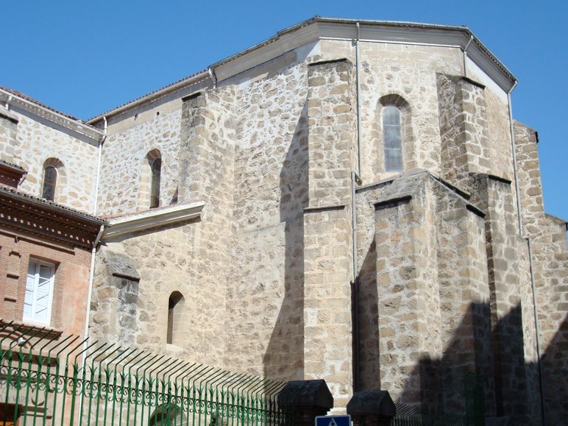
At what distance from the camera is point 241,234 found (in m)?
19.0

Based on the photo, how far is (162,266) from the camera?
54.1 feet

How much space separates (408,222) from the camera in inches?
615

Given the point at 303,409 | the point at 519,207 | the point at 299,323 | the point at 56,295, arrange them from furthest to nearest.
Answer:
the point at 519,207
the point at 299,323
the point at 56,295
the point at 303,409

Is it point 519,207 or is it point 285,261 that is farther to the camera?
point 519,207

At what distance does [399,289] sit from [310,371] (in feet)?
8.20

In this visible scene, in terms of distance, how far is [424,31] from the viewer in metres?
19.7

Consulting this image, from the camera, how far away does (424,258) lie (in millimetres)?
15571

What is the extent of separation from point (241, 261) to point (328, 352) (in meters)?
4.17

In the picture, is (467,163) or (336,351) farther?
(467,163)

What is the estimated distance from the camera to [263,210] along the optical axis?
18825 millimetres

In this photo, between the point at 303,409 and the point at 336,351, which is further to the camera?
the point at 336,351

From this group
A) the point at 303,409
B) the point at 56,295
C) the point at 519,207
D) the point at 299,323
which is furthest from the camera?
the point at 519,207

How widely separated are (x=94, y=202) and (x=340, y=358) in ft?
38.2

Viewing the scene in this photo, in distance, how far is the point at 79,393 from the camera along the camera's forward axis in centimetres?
721

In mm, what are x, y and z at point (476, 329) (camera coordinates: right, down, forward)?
(4006, 2420, 15446)

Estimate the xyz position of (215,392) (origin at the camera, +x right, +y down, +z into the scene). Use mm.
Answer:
(-897, 2340, 9670)

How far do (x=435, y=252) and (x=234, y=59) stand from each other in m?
8.35

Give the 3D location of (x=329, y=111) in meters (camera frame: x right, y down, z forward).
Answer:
(1.09, -2.39, 17.68)

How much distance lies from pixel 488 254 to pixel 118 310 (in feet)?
28.3

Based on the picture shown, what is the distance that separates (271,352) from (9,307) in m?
6.53

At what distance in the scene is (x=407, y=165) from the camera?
62.1 ft

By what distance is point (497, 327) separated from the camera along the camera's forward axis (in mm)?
16718
